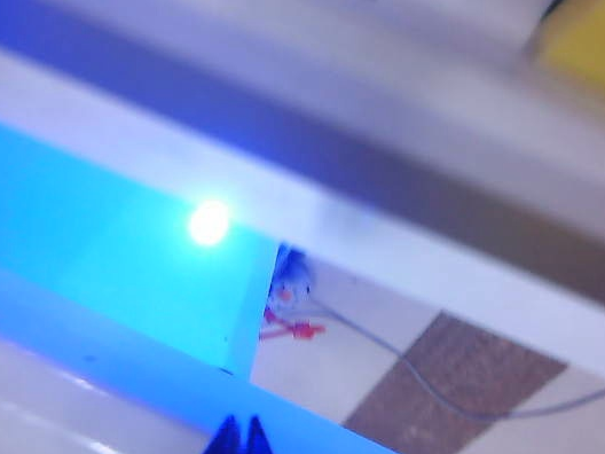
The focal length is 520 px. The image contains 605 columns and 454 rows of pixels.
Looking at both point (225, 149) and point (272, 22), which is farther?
point (272, 22)

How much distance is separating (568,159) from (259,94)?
10.6 centimetres

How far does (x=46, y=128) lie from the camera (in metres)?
0.123

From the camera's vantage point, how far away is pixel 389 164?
0.450ft

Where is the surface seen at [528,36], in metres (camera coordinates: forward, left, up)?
(0.218, -0.094, 0.079)

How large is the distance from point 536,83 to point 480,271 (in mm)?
109

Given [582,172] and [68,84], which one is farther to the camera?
[582,172]

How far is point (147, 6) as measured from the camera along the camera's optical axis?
0.154 metres

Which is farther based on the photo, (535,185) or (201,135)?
(535,185)

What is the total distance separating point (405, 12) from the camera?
0.205 metres

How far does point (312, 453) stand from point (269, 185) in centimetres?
9.0

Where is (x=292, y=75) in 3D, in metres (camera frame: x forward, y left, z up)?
(0.154, 0.003, 0.045)

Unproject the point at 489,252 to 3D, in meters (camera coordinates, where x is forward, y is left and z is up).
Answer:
(0.125, -0.044, -0.006)

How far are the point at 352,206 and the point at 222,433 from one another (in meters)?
0.057

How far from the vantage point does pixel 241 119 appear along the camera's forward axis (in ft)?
0.420

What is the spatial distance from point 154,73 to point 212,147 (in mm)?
28

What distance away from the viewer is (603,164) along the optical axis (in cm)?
17.8

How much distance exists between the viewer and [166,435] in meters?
0.154

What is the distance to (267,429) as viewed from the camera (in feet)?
0.529

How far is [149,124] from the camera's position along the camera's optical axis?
11.8 centimetres
